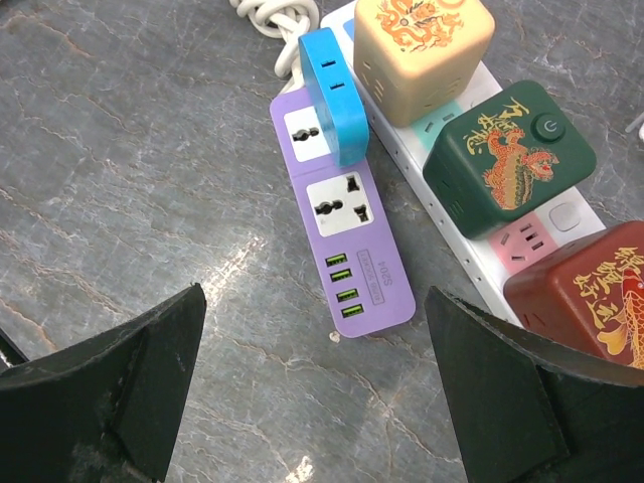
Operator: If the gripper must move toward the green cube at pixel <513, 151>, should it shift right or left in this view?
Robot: Right
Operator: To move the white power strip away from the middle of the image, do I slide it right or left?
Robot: Right
